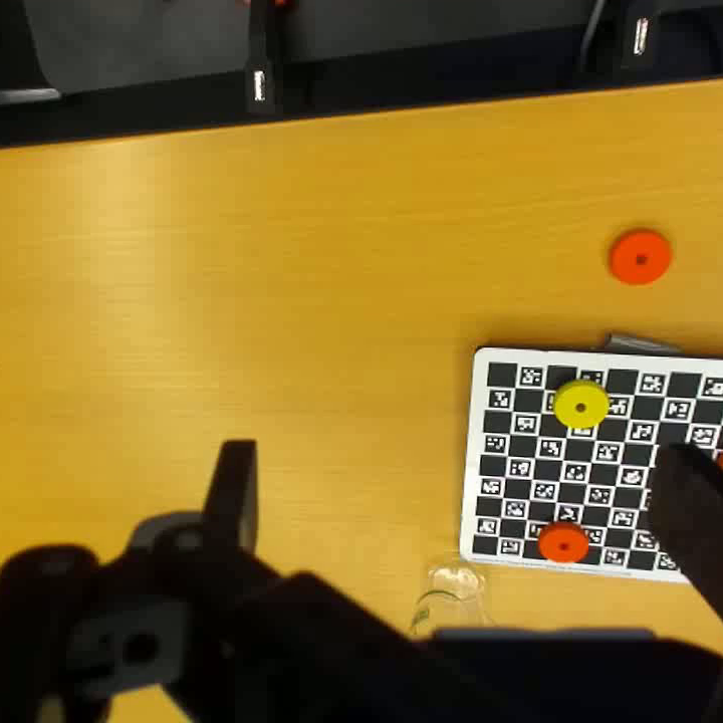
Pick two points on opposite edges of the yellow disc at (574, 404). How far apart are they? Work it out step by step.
Physical span ≈ 3.6 cm
Edge pixels: (554, 404), (608, 404)
Apparent span = 608 - 554 = 54 px
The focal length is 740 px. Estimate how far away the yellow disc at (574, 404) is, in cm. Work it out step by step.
Distance from the camera = focal length × physical span / apparent span = 740 × 3.6 / 54 = 49.3 cm
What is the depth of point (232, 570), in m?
0.107
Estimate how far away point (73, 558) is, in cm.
10.8
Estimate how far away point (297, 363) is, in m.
0.571
